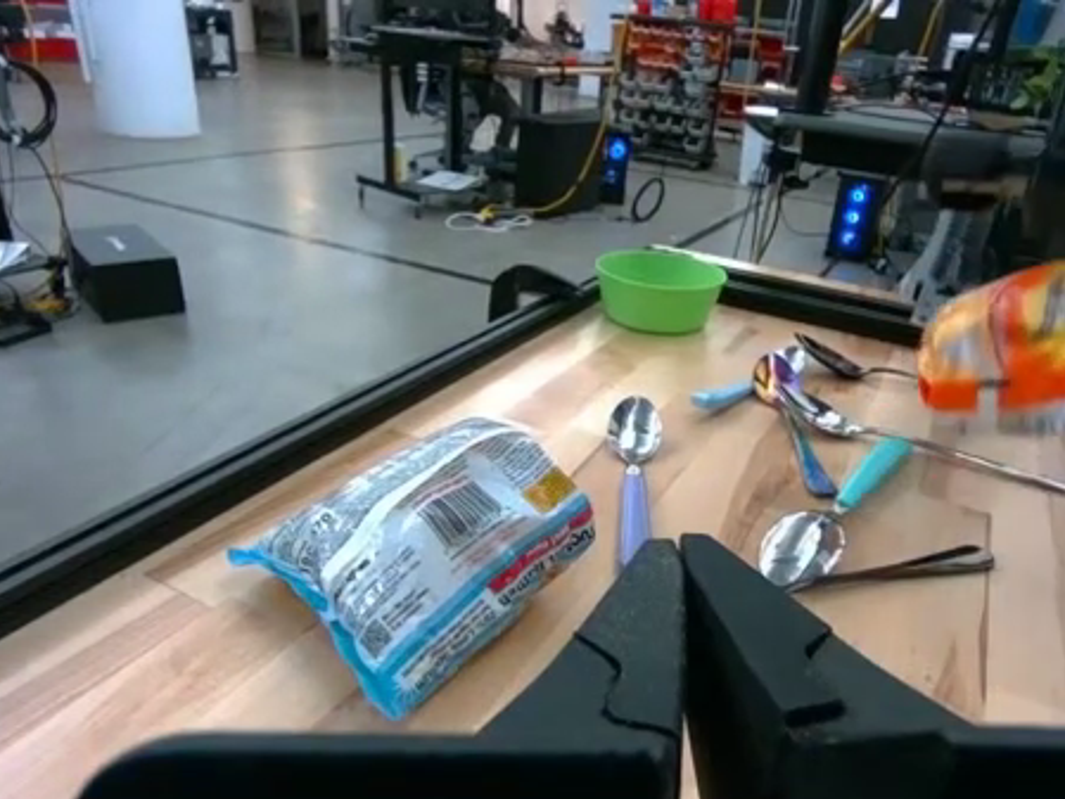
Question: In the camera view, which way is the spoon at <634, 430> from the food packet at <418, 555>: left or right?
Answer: right

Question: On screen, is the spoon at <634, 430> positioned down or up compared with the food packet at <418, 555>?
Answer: up

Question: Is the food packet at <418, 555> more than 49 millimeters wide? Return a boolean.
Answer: true

